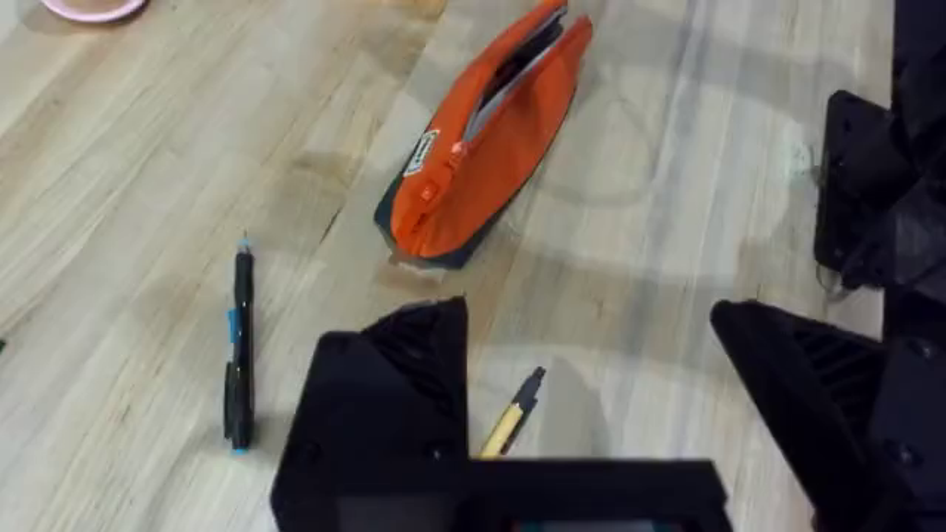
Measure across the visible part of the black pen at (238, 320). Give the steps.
Actual size ≈ 13.5 cm
Opposite edges: (238, 246), (238, 451)
Apparent size = 451 - 246 = 205 px
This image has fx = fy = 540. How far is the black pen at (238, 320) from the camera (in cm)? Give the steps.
Depth = focal length * actual size / apparent size = 540 * 13.5 / 205 = 35.6 cm
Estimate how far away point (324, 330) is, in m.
0.366
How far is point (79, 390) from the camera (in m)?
0.326
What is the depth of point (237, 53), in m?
0.430
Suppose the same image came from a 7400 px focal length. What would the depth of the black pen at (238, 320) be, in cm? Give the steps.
Depth = focal length * actual size / apparent size = 7400 * 13.5 / 205 = 487.3 cm
